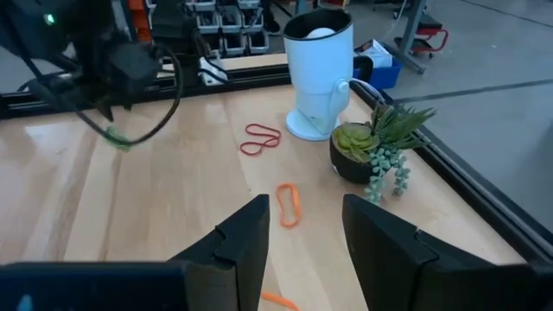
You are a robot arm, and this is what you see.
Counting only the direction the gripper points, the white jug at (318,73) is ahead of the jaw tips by 34.1 centimeters.
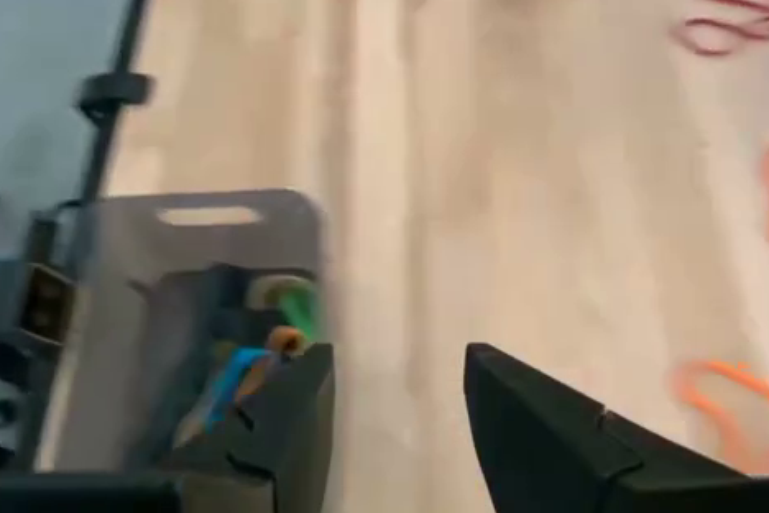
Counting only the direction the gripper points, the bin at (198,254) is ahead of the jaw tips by 22.1 centimeters.
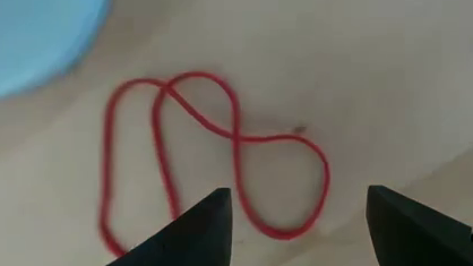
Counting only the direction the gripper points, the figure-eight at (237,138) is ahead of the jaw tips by 2.8 centimeters.
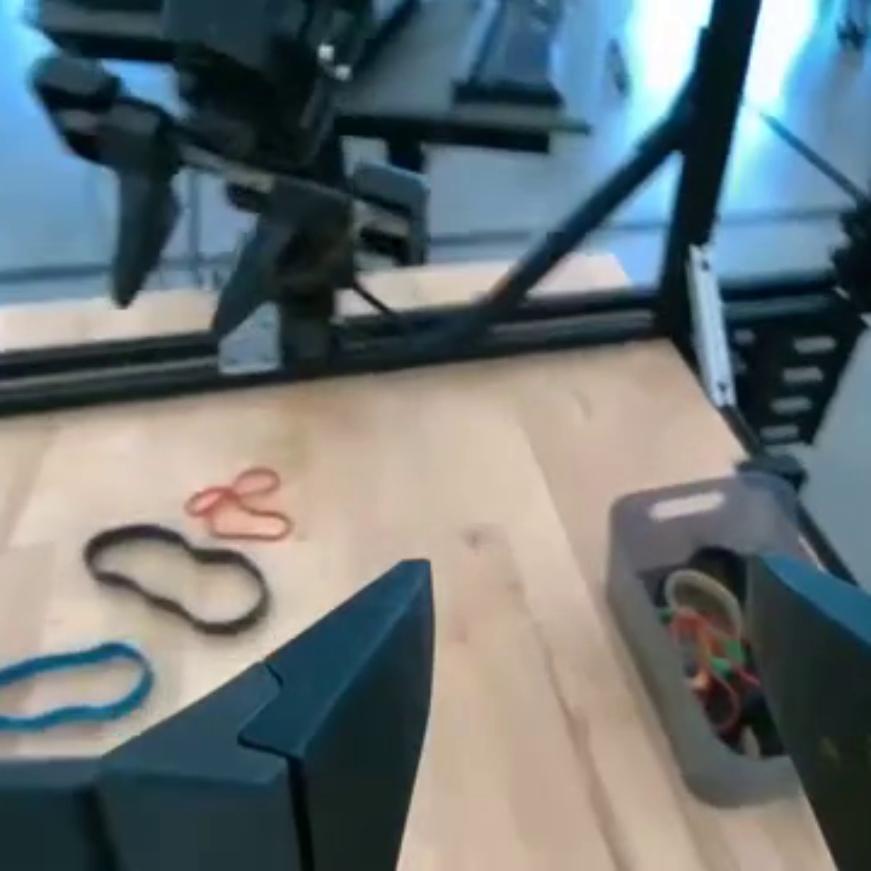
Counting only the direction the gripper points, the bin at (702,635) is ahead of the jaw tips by 34.0 centimeters.
